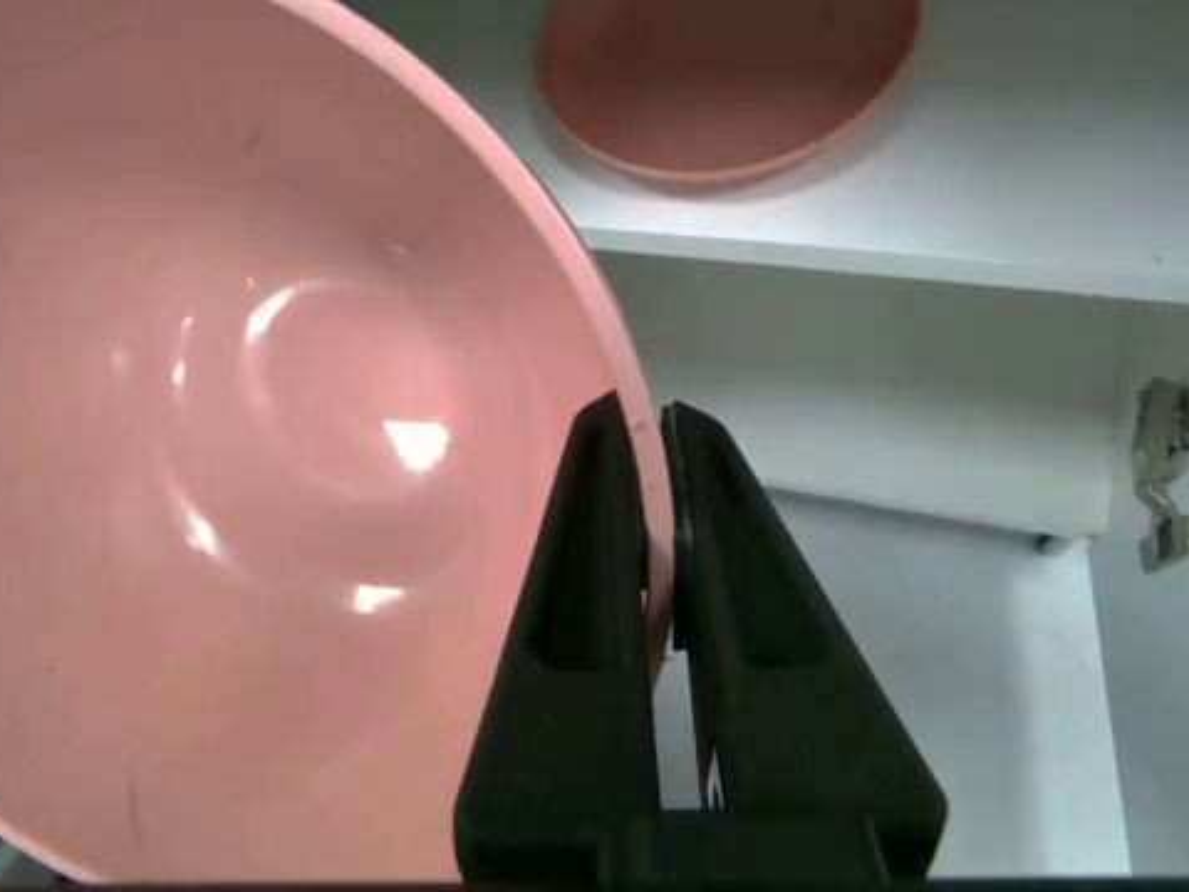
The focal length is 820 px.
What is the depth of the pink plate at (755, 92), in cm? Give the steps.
True size ≈ 14.6 cm
Edges: (543, 92), (878, 92)
Size in pixels = 878 − 543 = 335 px
Depth = focal length × true size ÷ size in pixels = 820 × 14.6 ÷ 335 = 35.7 cm
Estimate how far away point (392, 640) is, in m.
0.163
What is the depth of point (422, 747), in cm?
15.1
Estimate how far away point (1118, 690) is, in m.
0.499
